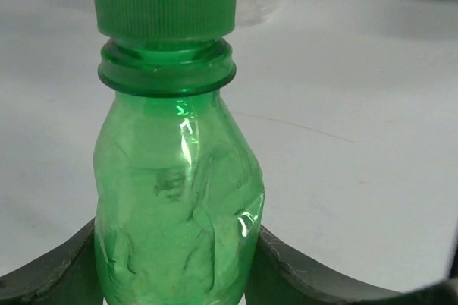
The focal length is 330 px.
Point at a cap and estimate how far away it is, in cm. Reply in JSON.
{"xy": [142, 20], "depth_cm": 6.0}
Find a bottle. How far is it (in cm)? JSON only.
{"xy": [177, 172], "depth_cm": 7.5}
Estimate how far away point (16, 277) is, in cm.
8.1
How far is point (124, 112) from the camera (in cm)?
7.2
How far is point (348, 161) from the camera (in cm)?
30.7
